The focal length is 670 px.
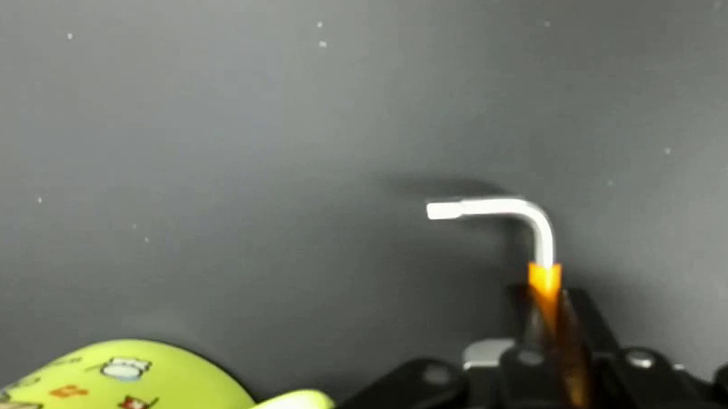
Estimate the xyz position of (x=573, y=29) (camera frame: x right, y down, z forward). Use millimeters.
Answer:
(55, -46, 174)

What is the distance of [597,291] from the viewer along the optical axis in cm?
18.0

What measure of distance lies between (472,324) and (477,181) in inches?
1.60

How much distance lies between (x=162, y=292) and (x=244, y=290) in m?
0.024

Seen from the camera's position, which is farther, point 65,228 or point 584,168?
point 65,228

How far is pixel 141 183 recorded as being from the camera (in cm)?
19.6

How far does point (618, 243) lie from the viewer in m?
0.178

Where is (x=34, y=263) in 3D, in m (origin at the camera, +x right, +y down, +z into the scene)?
(-0.095, 0.018, 0.204)

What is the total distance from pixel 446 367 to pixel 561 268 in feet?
0.207

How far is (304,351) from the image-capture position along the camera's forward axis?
0.639 ft

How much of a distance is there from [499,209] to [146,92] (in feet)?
0.333

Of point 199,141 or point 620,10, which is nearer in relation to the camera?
point 620,10

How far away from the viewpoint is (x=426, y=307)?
0.616ft

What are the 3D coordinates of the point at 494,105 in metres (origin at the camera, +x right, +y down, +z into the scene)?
(0.035, -0.026, 0.179)

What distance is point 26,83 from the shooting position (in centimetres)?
19.7

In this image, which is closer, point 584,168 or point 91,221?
point 584,168

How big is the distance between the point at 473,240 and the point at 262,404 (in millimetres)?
73

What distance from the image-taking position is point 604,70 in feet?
0.570

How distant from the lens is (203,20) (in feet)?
0.617

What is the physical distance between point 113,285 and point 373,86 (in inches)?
3.74

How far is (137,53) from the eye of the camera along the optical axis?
19.2 centimetres
